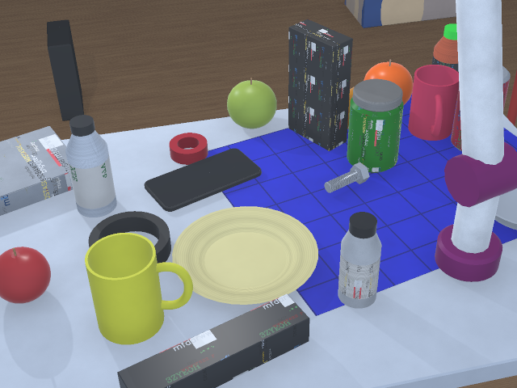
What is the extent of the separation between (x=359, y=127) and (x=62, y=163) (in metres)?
0.415

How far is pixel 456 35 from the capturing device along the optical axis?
3.876 ft

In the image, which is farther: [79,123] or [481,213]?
[79,123]

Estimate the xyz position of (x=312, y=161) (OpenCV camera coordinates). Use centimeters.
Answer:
(7.8, -4.8, 111.9)

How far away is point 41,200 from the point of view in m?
1.056

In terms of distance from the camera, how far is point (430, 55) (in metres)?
2.935

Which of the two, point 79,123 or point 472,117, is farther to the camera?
point 79,123

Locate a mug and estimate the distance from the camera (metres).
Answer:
(132, 296), 0.807 metres

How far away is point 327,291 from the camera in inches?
35.75

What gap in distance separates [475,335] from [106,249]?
1.372ft

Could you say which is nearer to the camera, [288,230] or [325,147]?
[288,230]

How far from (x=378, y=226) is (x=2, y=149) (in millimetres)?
544

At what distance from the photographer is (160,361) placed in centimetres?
78.1

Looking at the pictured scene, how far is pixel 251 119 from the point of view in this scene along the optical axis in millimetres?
1153

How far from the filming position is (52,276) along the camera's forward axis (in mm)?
938

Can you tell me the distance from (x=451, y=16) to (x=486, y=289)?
2491mm

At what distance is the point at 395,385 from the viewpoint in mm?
801

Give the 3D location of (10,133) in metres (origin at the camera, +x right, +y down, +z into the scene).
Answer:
(-0.821, -0.200, 2.554)
